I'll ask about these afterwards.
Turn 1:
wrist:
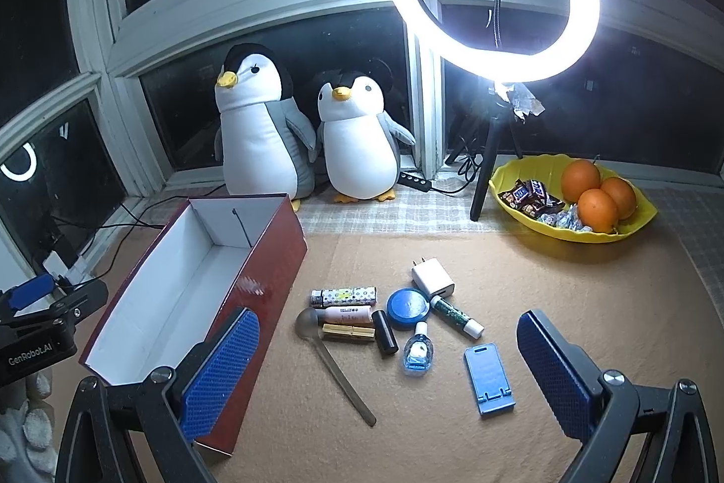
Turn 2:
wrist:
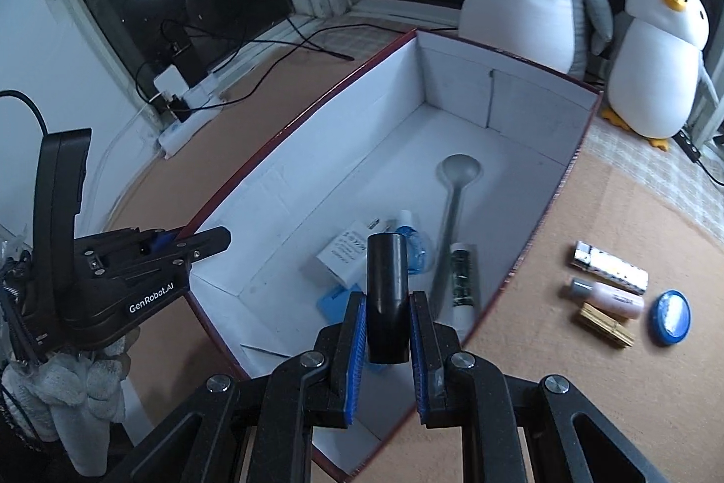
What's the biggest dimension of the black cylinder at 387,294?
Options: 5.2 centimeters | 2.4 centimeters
5.2 centimeters
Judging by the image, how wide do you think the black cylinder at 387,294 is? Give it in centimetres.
1.6 centimeters
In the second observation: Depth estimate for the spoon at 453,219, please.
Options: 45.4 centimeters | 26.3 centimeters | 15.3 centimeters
26.3 centimeters
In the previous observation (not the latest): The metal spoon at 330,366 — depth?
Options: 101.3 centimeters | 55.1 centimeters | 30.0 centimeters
30.0 centimeters
